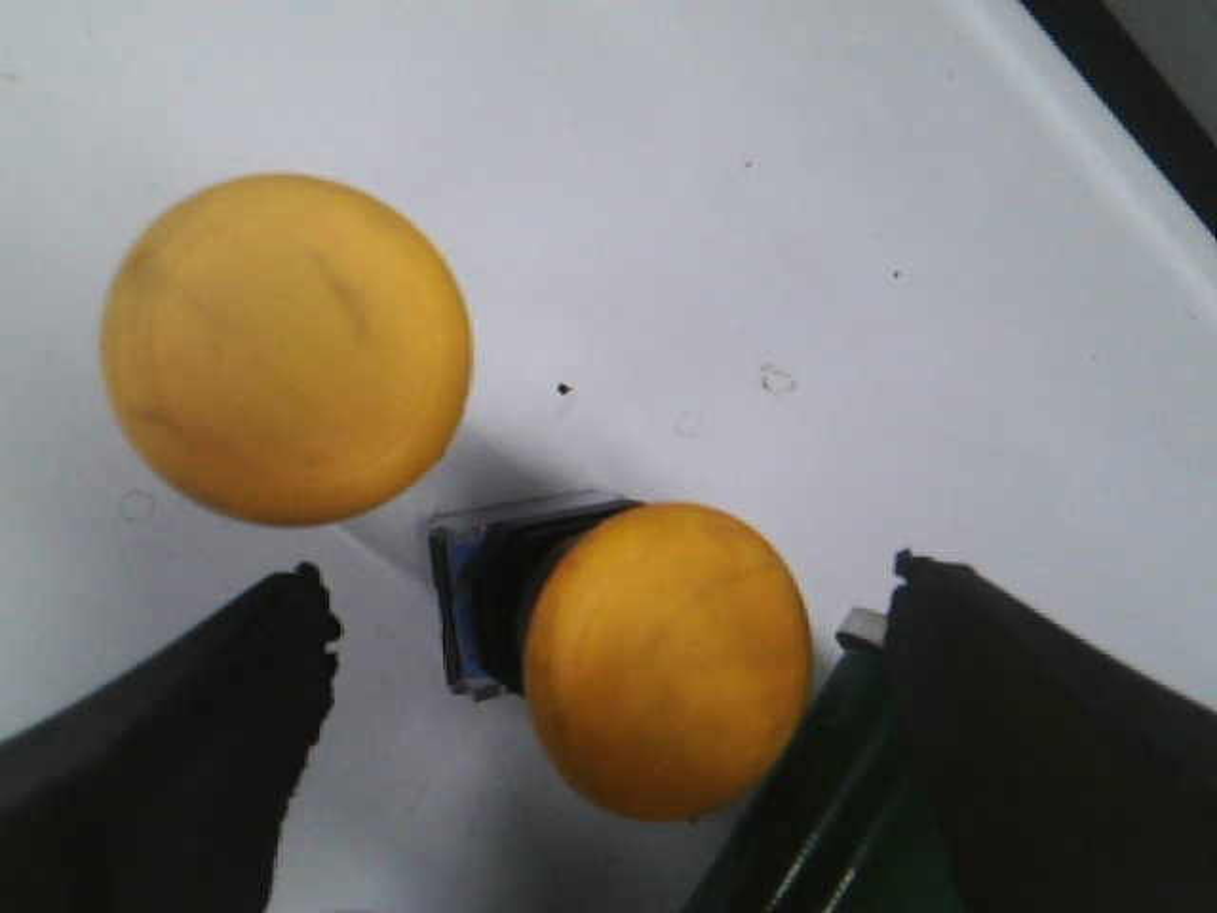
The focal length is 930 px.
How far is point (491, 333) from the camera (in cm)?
18.3
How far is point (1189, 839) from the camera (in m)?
0.07
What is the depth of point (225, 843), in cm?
8.8
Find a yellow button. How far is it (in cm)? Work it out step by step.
Pixel: (289, 347)
Edge pixels: (287, 175), (287, 524)
Apparent size = 524 - 175 = 349 px
True size ≈ 3.8 cm
Distance from the camera = focal length * true size / apparent size = 930 * 3.8 / 349 = 10.1 cm
